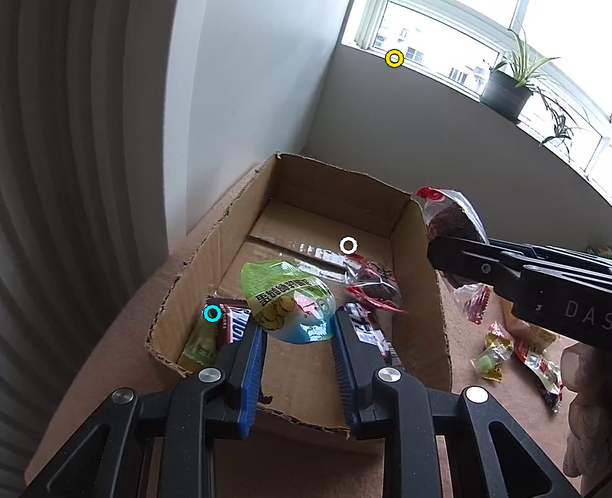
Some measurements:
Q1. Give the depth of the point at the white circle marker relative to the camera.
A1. 0.311 meters

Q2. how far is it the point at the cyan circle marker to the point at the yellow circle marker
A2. 1.472 meters

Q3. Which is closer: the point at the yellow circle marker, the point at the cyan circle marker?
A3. the point at the cyan circle marker

